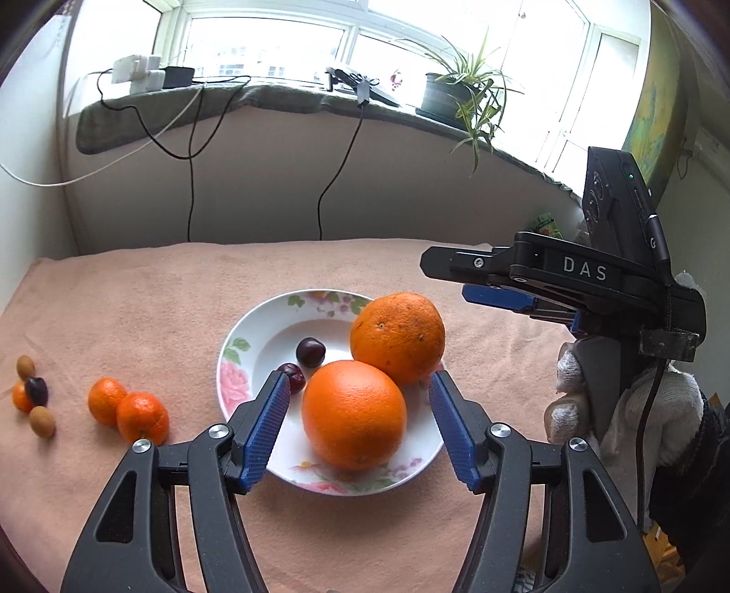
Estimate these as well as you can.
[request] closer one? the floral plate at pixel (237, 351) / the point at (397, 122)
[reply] floral plate at pixel (237, 351)
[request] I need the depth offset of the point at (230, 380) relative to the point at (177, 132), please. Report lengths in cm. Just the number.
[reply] -11.9
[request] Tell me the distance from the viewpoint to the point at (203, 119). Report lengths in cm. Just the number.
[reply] 29.8
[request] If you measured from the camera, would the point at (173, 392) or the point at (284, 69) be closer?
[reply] point at (173, 392)
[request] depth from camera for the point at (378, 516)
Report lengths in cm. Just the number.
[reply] 15.0
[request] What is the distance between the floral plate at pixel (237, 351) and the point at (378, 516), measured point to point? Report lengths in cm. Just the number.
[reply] 15.5
